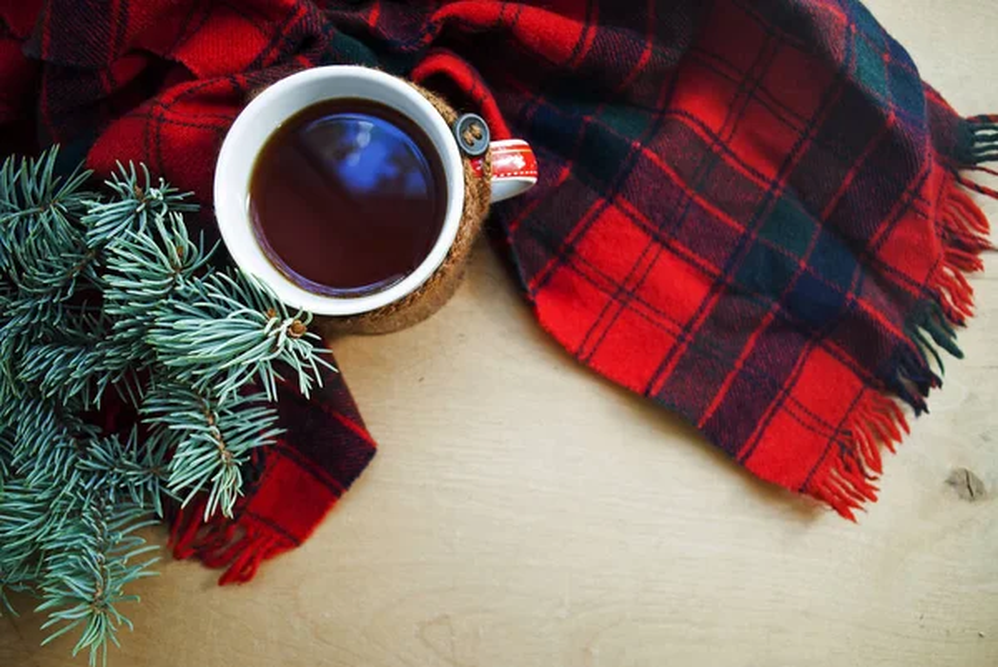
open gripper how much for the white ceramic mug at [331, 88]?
11 centimeters
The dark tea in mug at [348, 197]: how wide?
7 centimeters
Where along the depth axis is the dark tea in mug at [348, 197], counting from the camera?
38 centimeters
